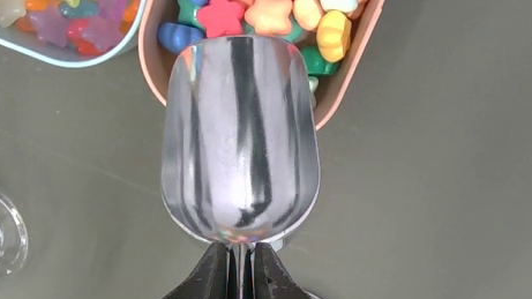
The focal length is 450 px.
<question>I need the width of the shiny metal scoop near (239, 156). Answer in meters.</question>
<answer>Around 0.046m across.</answer>
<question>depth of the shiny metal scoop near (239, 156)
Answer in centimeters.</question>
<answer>Depth: 12.5cm.</answer>
